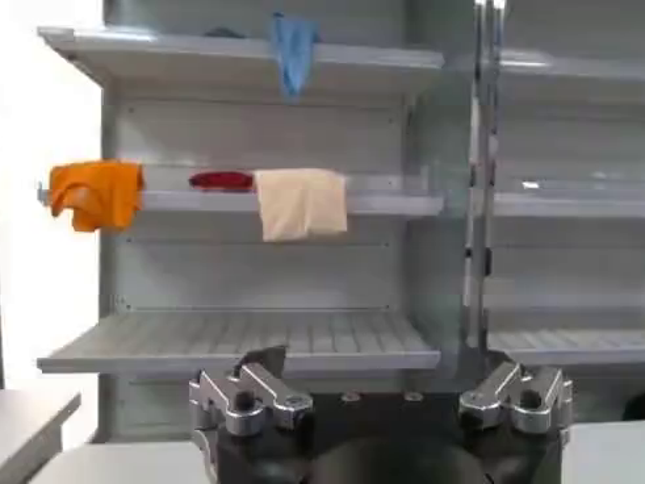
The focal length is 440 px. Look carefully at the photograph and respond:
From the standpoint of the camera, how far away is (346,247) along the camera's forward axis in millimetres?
1354

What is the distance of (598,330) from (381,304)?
62.6 cm

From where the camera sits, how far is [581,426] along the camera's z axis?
0.545 meters

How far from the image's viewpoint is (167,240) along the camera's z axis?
132.4cm

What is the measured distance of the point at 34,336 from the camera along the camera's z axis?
1412mm

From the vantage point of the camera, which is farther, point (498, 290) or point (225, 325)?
point (498, 290)

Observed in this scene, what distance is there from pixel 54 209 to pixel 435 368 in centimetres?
92.9

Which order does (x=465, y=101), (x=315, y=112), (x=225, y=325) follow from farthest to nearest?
(x=315, y=112)
(x=225, y=325)
(x=465, y=101)

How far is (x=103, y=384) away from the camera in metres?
1.301

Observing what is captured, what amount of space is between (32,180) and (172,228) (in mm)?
477

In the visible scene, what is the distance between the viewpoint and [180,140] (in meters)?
1.331

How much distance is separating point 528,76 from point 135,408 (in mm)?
1412

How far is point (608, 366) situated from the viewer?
1394mm

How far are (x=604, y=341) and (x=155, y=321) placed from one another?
121.3 cm

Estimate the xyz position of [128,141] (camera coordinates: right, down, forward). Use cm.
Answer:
(-57.5, -29.8, 132.3)

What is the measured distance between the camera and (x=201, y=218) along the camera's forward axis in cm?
132.4

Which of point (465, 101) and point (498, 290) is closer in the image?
point (465, 101)

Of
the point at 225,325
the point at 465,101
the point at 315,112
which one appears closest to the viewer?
the point at 465,101

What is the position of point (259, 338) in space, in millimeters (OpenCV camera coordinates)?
(-157, 243, 1099)

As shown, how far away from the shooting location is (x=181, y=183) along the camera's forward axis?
1.222m

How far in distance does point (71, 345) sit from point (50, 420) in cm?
52.0

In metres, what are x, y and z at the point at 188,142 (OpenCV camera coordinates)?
(-0.401, -0.298, 1.333)

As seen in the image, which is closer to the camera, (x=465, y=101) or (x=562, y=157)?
(x=465, y=101)
